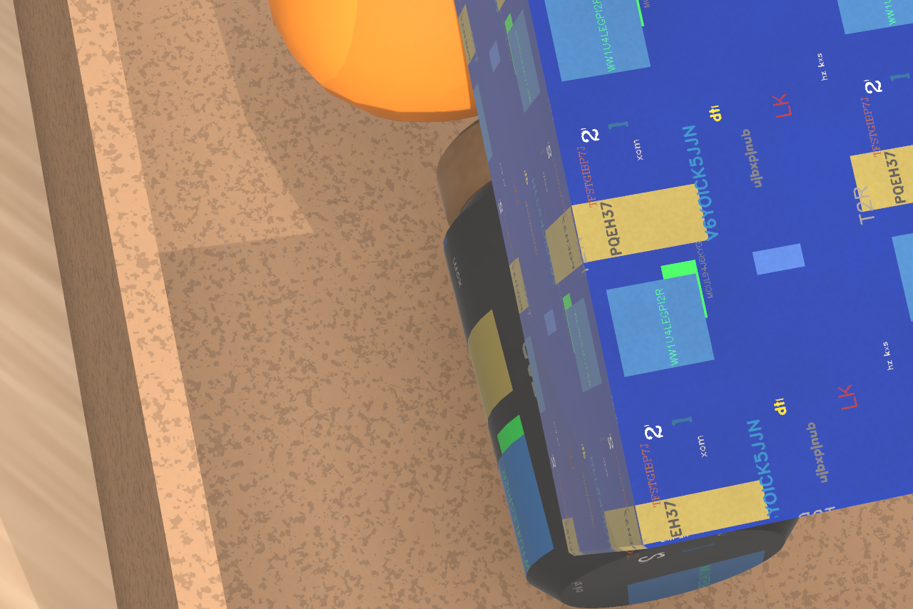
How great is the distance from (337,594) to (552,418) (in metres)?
0.088

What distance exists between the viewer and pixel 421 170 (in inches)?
19.38

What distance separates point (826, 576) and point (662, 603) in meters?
0.041

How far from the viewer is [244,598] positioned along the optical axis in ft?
1.442

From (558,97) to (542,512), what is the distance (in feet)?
0.362

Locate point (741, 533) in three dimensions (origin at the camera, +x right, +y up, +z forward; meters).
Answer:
(0.058, -0.047, 0.411)

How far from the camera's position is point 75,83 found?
365mm

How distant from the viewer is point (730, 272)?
0.337 m

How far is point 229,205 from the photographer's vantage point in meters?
0.478

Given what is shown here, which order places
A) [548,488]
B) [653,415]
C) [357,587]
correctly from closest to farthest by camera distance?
1. [653,415]
2. [548,488]
3. [357,587]

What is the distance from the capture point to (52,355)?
1.502 ft

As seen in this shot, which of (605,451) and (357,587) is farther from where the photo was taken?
(357,587)

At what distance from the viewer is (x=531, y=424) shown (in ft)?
1.377

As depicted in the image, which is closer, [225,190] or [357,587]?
[357,587]

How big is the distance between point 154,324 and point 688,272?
0.294 feet

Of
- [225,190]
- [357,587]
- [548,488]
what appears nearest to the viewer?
[548,488]

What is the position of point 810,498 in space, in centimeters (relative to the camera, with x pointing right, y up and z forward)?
(5.9, -3.2, 33.3)

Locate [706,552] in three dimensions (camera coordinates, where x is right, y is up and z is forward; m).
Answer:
(0.052, -0.052, 0.420)

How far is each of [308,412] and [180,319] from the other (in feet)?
0.121

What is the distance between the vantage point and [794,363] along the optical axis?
0.336 meters

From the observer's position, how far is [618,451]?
1.095 ft
